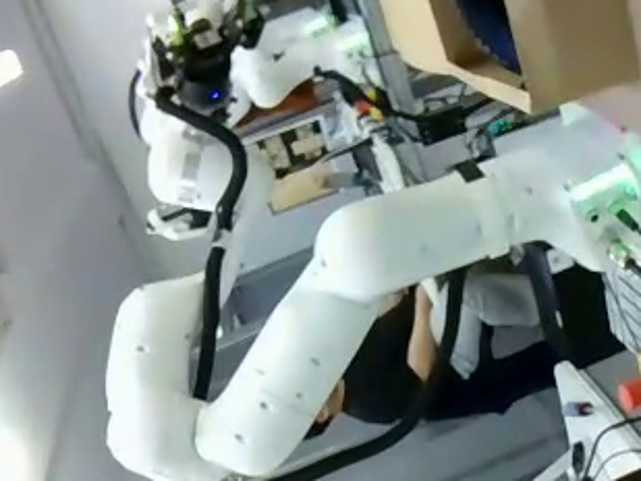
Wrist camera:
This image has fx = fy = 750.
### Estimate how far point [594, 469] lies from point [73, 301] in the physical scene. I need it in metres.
3.96 m

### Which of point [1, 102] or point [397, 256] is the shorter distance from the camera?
Point [397, 256]

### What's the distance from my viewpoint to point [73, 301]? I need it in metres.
4.50 m

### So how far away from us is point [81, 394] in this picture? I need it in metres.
4.04 m

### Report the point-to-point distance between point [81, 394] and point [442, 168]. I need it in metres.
2.46 m

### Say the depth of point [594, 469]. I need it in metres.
1.05 m

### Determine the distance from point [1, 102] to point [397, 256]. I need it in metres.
4.28 m

